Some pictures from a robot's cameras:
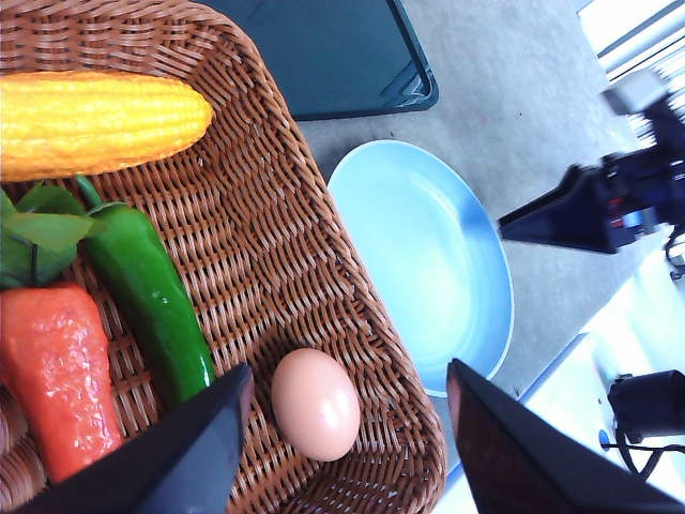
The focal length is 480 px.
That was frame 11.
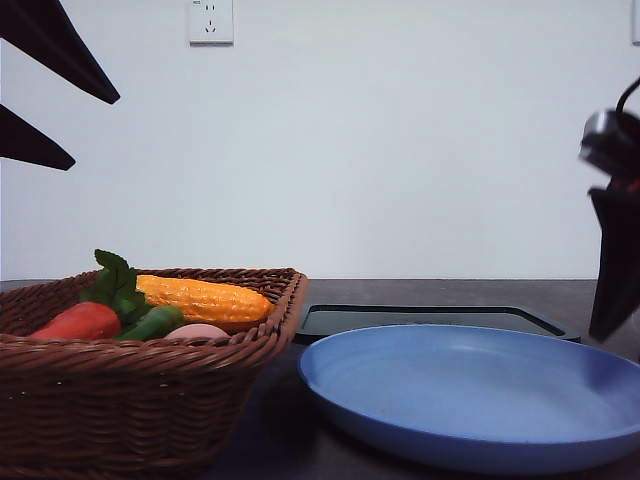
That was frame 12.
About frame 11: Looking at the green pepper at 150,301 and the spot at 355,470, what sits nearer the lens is the green pepper at 150,301.
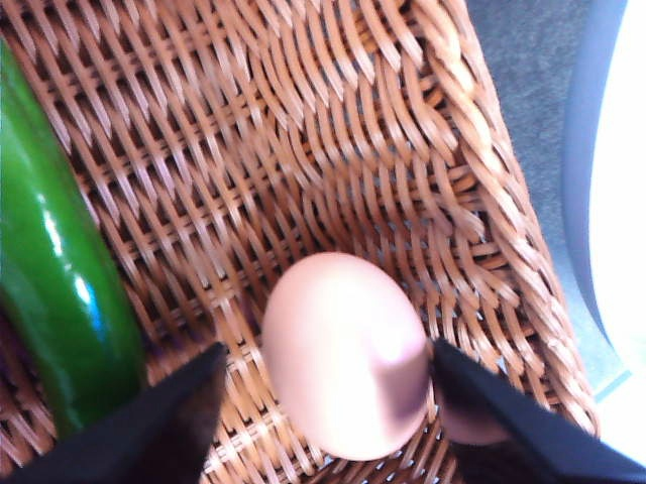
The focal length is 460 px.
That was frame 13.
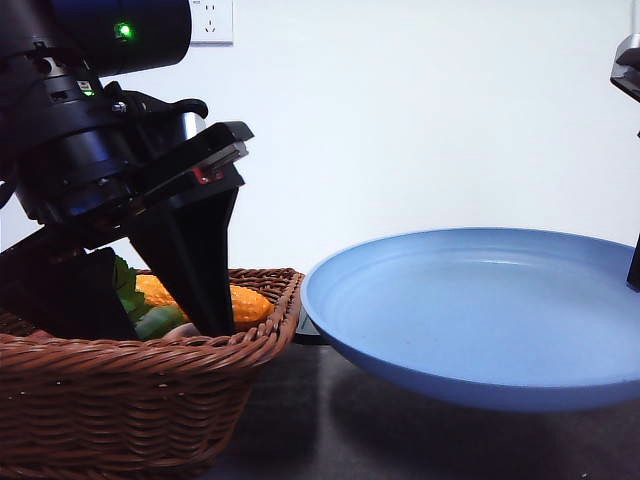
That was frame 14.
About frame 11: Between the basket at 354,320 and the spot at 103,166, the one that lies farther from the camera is the basket at 354,320.
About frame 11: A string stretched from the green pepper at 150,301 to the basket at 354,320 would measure 10.8 centimeters.
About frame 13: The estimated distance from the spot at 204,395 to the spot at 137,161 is 6.4 centimeters.
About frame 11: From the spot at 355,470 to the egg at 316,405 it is 5.9 centimeters.
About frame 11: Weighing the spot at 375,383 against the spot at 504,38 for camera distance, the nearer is the spot at 375,383.
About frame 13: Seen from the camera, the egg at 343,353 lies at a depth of 11.2 centimeters.
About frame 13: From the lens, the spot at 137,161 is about 12.3 centimeters away.
